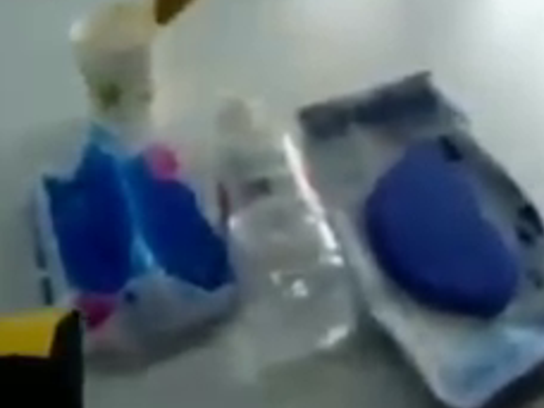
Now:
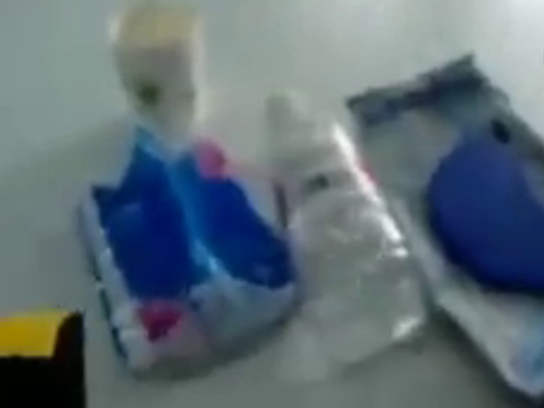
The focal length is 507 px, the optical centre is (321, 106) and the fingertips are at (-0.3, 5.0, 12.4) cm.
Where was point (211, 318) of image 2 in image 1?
[146, 313]
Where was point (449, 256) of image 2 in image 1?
[386, 268]
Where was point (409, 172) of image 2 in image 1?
[351, 185]
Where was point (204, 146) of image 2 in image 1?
[157, 148]
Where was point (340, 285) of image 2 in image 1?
[274, 289]
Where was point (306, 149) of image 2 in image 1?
[255, 155]
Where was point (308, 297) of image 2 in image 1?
[244, 299]
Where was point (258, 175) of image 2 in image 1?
[207, 178]
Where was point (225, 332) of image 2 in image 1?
[159, 328]
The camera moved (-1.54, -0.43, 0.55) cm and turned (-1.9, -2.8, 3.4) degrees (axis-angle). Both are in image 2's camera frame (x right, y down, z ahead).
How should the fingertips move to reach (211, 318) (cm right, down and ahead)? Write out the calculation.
Same point in image 1: (146, 313)
Lens distortion: too large to triangulate
Depth by eye: about 21.8 cm
Right of the camera: about -5.1 cm
Down from the camera: about 9.9 cm
From the fingertips = (right, down, depth) - fingertips = (-5.1, 9.9, 21.8) - (-0.3, 5.0, 12.4) = (-4.8, 4.9, 9.4) cm
Would closing now pinch that exact spot? no
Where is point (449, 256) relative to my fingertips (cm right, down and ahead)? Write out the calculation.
Same point in image 1: (386, 268)
Lens distortion: too large to triangulate
Depth by eye: about 25.7 cm
Right of the camera: about 6.9 cm
Down from the camera: about 8.0 cm
From the fingertips = (right, down, depth) - fingertips = (6.9, 8.0, 25.7) - (-0.3, 5.0, 12.4) = (7.2, 3.0, 13.3) cm
Would closing now pinch that exact spot? no
